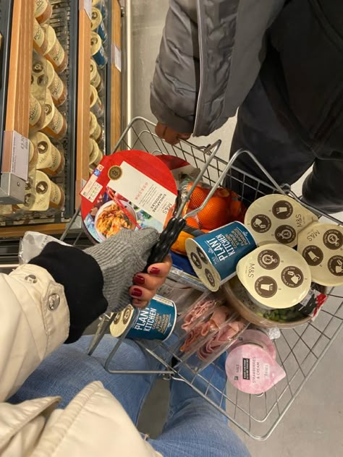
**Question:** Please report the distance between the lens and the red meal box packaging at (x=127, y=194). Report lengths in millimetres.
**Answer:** 817 mm

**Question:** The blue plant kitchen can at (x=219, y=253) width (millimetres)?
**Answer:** 95 mm

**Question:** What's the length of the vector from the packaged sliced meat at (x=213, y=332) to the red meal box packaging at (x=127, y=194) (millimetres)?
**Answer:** 256 mm

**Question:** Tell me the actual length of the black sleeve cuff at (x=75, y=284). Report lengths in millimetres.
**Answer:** 107 mm

